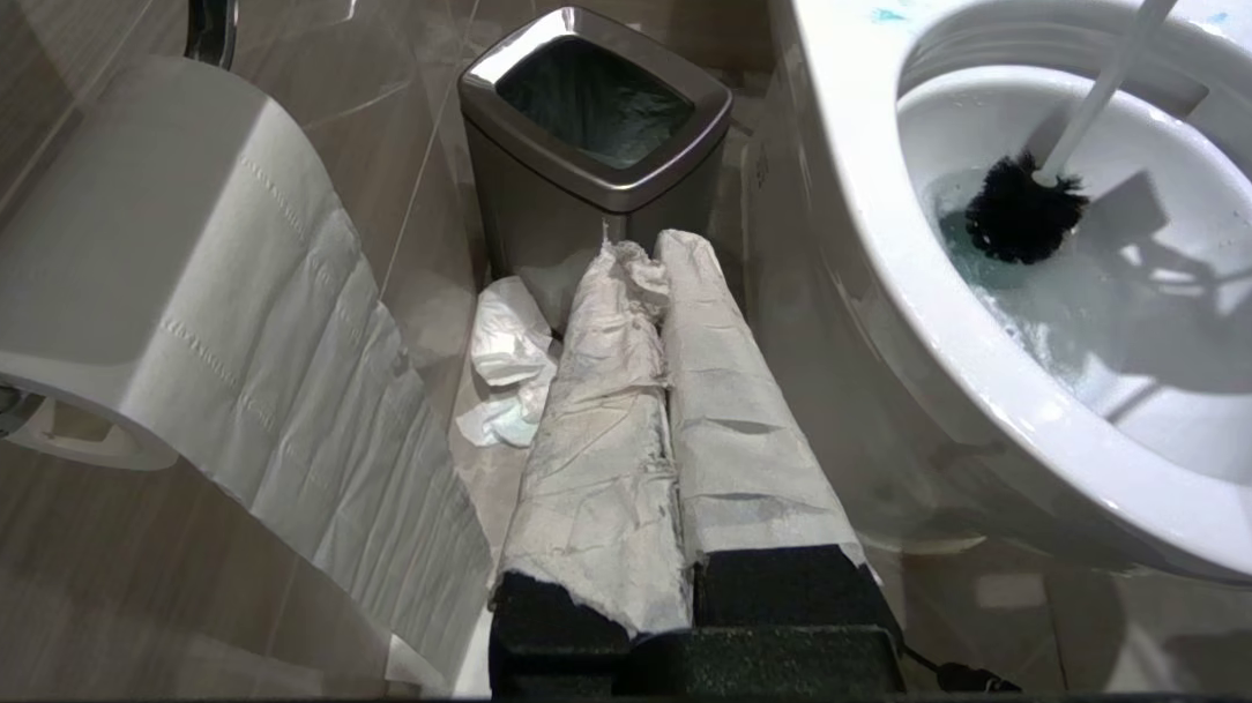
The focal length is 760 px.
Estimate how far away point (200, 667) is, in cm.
38.0
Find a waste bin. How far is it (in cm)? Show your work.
Location: (597, 116)
Opposite edges: (483, 217), (702, 71)
Size in pixels = sqrt((702 - 483)^2 + (217 - 71)^2) = 263 px
Physical size: about 26.8 cm
Distance from the camera = focal length * physical size / size in pixels = 760 * 26.8 / 263 = 77.4 cm
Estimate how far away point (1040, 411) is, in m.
0.377
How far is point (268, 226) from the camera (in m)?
0.226
